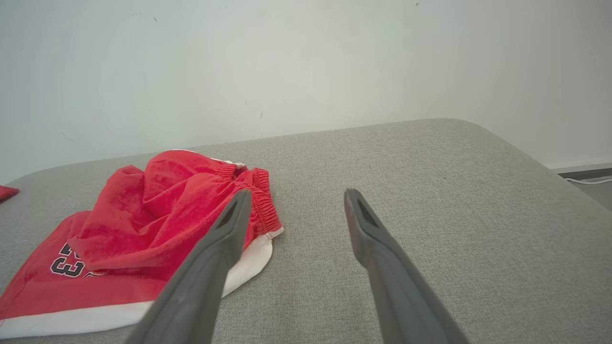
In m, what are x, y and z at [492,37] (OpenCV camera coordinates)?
(0.402, -0.288, 0.484)

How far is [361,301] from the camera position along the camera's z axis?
18.0 centimetres

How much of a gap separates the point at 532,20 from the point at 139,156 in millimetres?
848

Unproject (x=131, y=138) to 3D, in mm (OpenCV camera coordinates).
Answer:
(-459, -88, 612)

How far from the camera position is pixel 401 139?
0.377 metres

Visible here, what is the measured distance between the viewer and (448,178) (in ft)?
0.917

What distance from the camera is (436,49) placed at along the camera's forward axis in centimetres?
49.9

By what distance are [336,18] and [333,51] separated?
0.062 m

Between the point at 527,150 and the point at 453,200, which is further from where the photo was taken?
the point at 527,150

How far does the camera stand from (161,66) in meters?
0.520

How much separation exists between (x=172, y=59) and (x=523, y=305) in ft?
2.193

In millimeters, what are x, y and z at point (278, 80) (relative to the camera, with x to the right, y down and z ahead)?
(-59, -210, 537)

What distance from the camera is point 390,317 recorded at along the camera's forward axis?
0.208 ft

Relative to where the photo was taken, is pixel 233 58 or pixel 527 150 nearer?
pixel 233 58

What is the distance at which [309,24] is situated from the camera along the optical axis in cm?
47.8

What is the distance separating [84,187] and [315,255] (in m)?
0.391

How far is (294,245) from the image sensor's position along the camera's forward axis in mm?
223

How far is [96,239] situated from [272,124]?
17.79 inches

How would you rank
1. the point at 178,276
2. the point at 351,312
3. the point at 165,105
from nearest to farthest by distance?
the point at 178,276
the point at 351,312
the point at 165,105

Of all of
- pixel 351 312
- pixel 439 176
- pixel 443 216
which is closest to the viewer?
pixel 351 312

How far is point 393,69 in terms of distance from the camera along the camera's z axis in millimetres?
523

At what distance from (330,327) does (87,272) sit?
22.2 cm

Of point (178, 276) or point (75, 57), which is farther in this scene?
point (75, 57)
